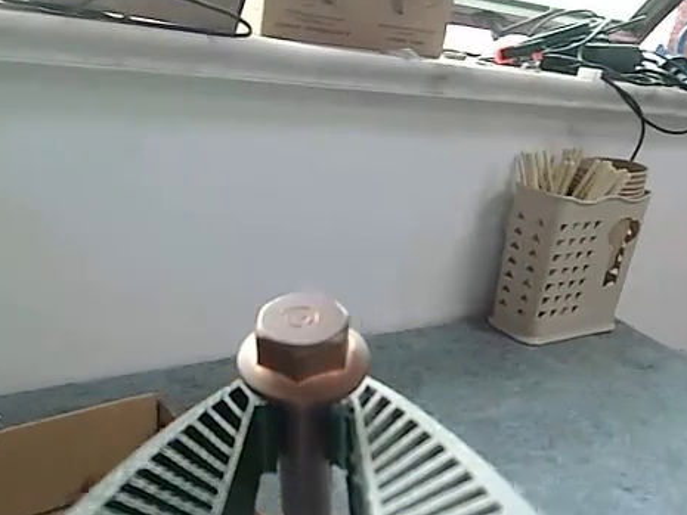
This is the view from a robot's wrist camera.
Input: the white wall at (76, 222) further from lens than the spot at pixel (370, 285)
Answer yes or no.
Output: no
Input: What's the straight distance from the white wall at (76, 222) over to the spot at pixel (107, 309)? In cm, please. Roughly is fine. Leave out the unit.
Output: 7
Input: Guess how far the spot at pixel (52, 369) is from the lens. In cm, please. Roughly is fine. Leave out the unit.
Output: 51
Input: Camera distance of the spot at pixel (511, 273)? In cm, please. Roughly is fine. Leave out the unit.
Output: 70
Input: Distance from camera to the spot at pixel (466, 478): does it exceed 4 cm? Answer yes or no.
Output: yes
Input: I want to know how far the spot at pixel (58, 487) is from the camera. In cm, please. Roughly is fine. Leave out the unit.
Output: 38
